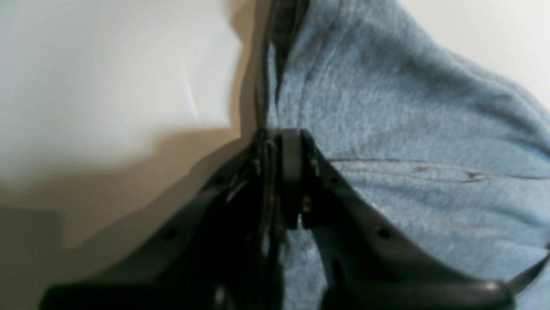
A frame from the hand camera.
Find the depth of the t-shirt near (408, 128).
0.148 m
What's the depth to the spot at pixel (57, 15)?
0.102 m
How far would I have to move to get from the t-shirt near (408, 128) to the spot at pixel (383, 97) in a straight line?
0.028 m
How far from the spot at pixel (35, 221) is the spot at pixel (17, 210)?
0.008 m
If I'm looking through this camera, how far away is the spot at pixel (17, 210)?
0.093 m
Give me the depth of the spot at pixel (35, 221).
0.094 m
Depth estimate for the spot at pixel (31, 83), please.
0.098 m
